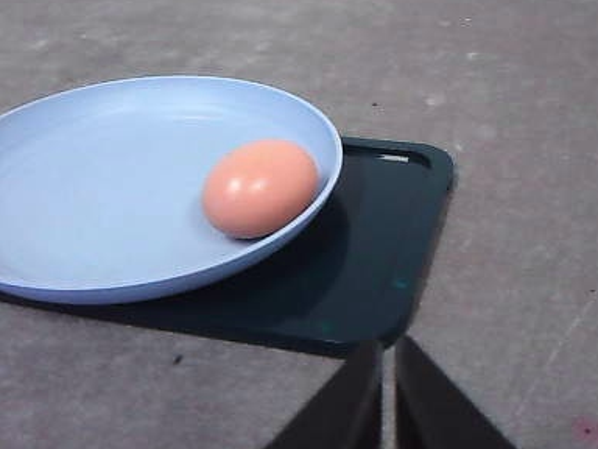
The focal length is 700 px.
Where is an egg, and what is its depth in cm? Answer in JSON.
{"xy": [260, 189], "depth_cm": 31.2}
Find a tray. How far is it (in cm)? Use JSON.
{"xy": [358, 268], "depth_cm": 32.0}
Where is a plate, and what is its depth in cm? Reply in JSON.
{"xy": [63, 198], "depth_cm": 36.1}
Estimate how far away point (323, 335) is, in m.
0.279
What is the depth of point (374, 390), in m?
0.102
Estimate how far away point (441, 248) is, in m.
0.338
